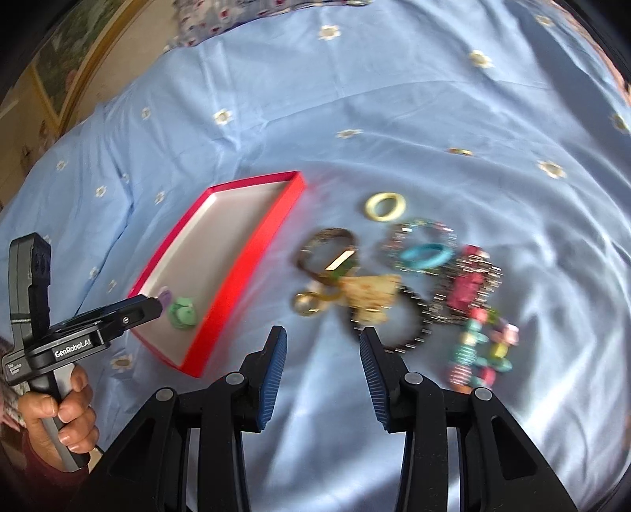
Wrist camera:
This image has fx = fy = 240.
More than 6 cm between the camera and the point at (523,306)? yes
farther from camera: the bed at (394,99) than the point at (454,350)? yes
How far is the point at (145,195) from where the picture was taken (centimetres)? About 64.9 cm from the camera.
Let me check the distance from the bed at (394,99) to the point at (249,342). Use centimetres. Estimated: 45.9 cm.
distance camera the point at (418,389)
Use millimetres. Looks like 70 mm.
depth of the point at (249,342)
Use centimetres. Roughly 19.5 cm.
